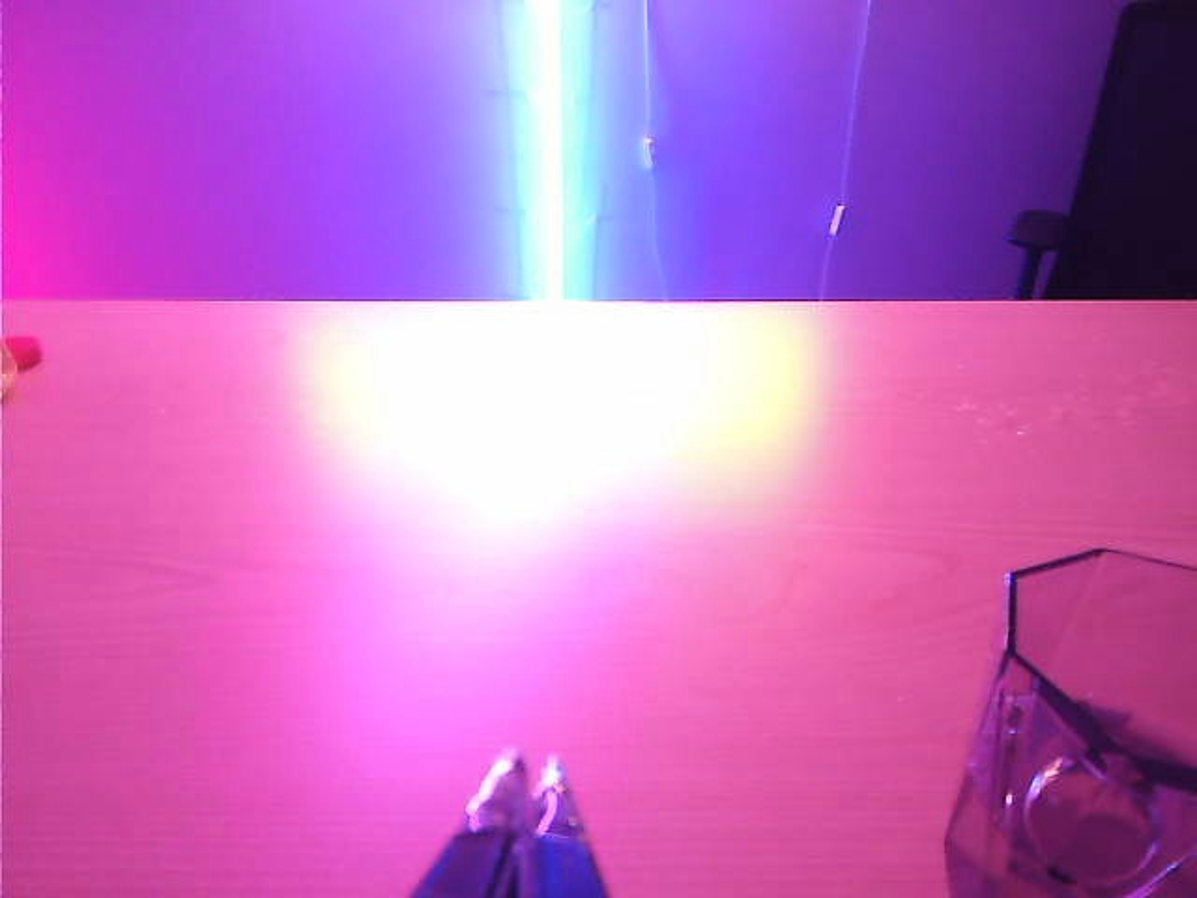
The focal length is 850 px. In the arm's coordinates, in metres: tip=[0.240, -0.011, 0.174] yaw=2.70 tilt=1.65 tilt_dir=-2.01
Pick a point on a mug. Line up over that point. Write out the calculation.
Mug: at (1087, 747)
Spot straight below the gripper: below the picture
Error right in the picture ≈ 0.103 m
Error up in the picture ≈ 0.061 m
Picture right, in the arm's axes = (cos(yaw), sin(yaw)) = (cos(2.70), sin(2.70)) = (-0.904, 0.427)
Picture up, in the arm's axes = (-sin(yaw), cos(yaw)) = (-0.427, -0.904)
Move = error right * picture right + error up * picture up = 0.103 * (-0.904, 0.427) + 0.061 * (-0.427, -0.904) = (-0.119, -0.011) m
Target = tip + move = (0.240, -0.011) + (-0.119, -0.011) = (0.121, -0.022) m
Distance to move = sqrt((-0.119)^2 + (-0.011)^2) = 0.120 m
Already lined up (within 0.02 m)? 0.120 >= 0.02, so no
